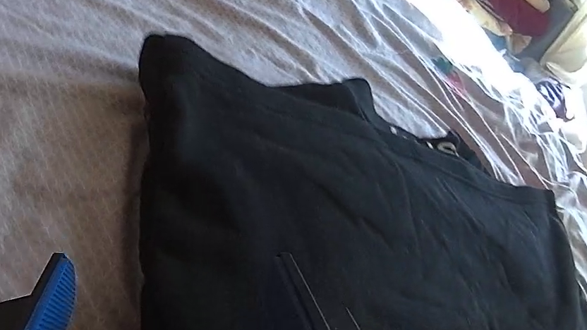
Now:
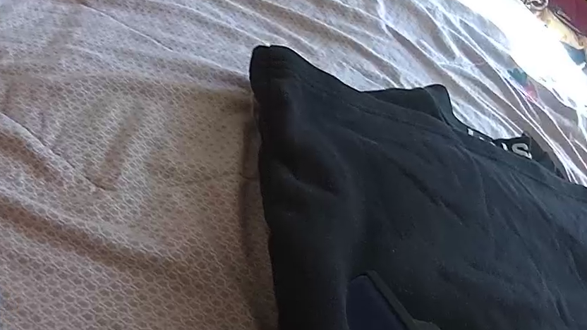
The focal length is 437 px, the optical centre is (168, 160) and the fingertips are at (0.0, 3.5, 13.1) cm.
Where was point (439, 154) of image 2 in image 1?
[359, 160]
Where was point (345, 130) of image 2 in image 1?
[250, 136]
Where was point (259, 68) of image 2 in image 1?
[150, 63]
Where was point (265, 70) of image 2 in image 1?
[157, 65]
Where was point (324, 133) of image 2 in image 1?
[225, 141]
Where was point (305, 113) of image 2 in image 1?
[202, 117]
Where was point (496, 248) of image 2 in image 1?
[423, 269]
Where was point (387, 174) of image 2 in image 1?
[299, 189]
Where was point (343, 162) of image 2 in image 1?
[246, 176]
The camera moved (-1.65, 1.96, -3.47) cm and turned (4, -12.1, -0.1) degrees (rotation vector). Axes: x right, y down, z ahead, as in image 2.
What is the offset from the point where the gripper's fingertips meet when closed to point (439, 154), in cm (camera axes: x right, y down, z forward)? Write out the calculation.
Match in image 1: (359, 160)
Lens distortion: too large to triangulate
Depth by eye ≈ 23.5 cm
Right of the camera ≈ 17.0 cm
Down from the camera ≈ -0.4 cm
Offset = (right, down, depth) − fingertips = (17.0, -0.4, 23.5) − (0.0, 3.5, 13.1) = (17.0, -3.9, 10.4) cm
Between the fingers? no
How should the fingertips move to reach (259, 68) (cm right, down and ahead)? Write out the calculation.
Match in image 1: (150, 63)
Lens distortion: small
Without the rotation = (150, 63) rotated by (-4, 12.1, 0.1) degrees = (243, 94)
Parallax in y = 94 − 68 = 26 px
Pixels from centre = 94 − 160 = -66 px
Depth = (focal length × move down − pixels from centre × move ahead) / parallax = (437 × 1.96 − (-66) × (-3.47)) / 26 = (856.52 − 229.02) / 26 = 627.5 / 26 = 24.1 cm
Right of the camera ≈ 5.2 cm
Down from the camera ≈ -5.2 cm
Offset = (right, down, depth) − fingertips = (5.2, -5.2, 24.1) − (0.0, 3.5, 13.1) = (5.2, -8.7, 11.0) cm
Between the fingers? no
